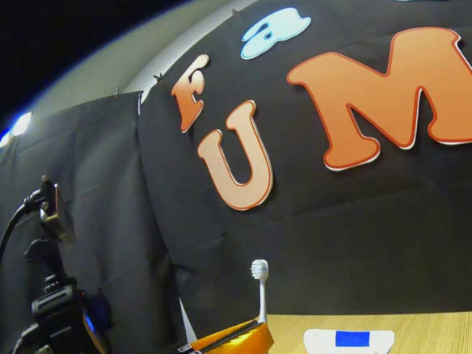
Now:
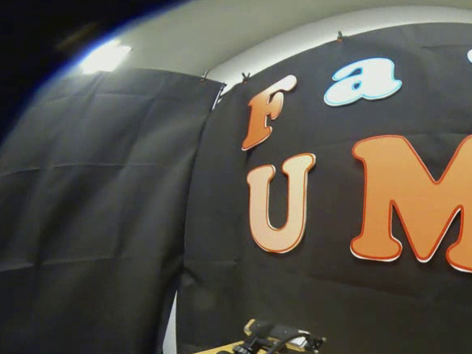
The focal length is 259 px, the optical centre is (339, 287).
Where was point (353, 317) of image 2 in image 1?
[361, 238]
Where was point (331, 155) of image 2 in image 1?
[269, 93]
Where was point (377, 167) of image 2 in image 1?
[319, 83]
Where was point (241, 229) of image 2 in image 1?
[213, 203]
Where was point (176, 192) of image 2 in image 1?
[136, 198]
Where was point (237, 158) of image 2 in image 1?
[181, 142]
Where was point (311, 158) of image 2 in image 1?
[250, 104]
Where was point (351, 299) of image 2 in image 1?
[351, 220]
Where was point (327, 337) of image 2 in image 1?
[344, 272]
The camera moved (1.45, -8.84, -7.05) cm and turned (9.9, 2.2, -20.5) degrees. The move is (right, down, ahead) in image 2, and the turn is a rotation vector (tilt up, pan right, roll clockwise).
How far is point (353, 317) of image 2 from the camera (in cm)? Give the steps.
Same point in image 1: (361, 238)
Lens distortion: too large to triangulate
Estimated depth ≈ 64.3 cm
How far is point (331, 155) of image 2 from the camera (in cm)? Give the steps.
Same point in image 1: (269, 93)
Lens distortion: too large to triangulate
Estimated depth ≈ 59.4 cm
